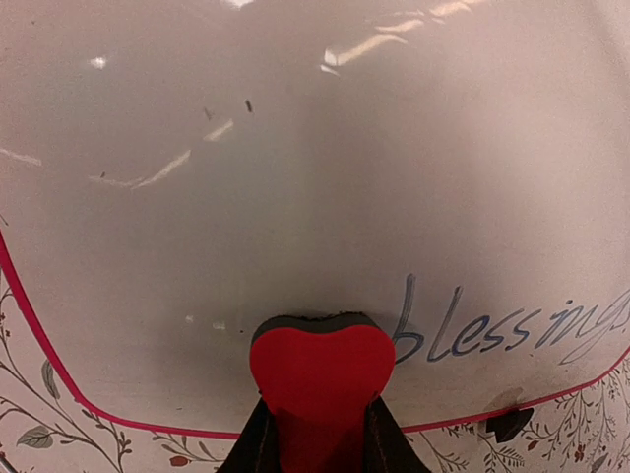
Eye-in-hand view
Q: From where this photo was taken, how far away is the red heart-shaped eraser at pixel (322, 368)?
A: Looks like 78 mm.
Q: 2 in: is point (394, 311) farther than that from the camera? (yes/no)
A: Yes.
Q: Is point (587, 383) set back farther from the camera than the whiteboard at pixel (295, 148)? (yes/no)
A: Yes.
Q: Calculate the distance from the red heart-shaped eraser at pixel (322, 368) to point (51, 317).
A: About 95 mm apart.
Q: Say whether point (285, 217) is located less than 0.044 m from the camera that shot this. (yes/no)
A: No.
